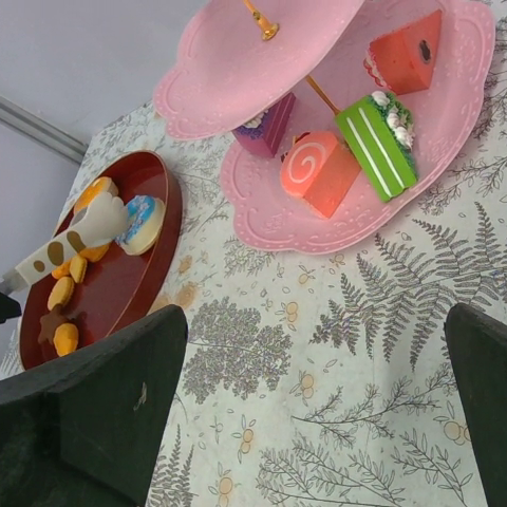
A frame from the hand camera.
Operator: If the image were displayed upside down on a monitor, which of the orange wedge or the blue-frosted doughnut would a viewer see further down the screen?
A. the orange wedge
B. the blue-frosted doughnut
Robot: A
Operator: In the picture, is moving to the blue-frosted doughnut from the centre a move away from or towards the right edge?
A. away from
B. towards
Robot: A
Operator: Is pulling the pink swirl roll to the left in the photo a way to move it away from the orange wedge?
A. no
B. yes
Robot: B
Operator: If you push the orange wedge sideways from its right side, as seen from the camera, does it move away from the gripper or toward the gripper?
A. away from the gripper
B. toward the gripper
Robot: B
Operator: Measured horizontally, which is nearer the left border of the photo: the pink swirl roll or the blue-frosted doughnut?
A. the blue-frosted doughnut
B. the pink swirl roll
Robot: A
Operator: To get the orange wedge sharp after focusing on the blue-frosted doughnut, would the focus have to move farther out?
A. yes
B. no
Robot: B
